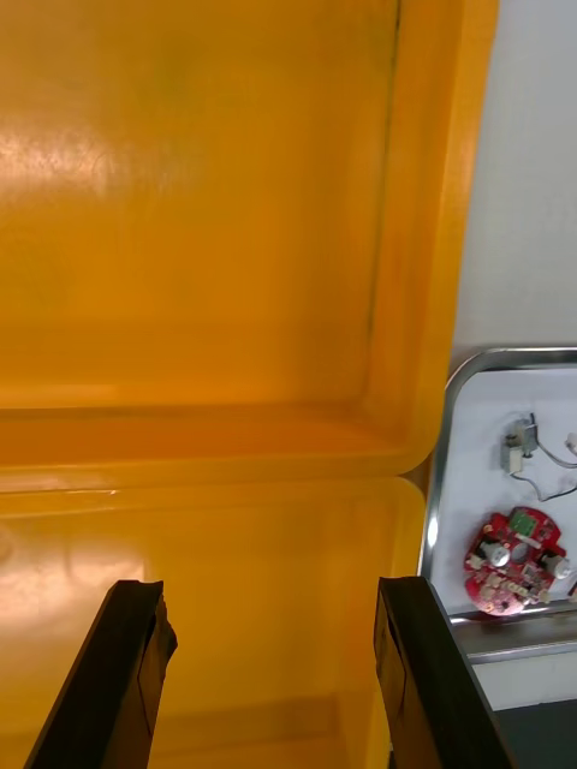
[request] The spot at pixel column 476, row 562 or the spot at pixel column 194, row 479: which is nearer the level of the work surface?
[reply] The spot at pixel column 476, row 562.
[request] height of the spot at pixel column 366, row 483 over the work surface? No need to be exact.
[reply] Around 6 centimeters.
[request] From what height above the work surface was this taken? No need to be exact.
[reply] Around 28 centimeters.
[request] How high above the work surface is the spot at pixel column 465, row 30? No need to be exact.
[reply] Around 7 centimeters.
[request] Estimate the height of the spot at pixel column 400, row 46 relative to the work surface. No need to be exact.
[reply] Around 0 centimeters.
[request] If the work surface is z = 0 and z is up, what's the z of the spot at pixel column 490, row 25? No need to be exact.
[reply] Around 7 centimeters.
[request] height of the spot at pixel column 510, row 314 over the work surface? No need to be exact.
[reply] Around 0 centimeters.
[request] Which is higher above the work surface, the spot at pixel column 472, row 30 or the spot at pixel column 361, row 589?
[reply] The spot at pixel column 472, row 30.
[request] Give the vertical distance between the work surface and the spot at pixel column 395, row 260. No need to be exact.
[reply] Around 2 centimeters.
